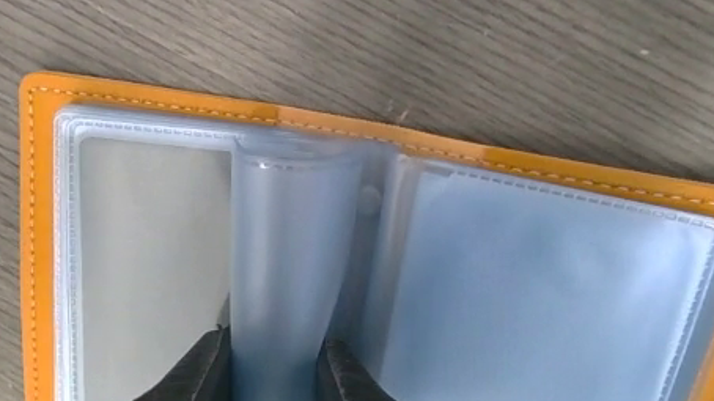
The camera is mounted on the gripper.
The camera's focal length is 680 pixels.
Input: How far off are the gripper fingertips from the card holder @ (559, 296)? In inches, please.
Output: 2.4
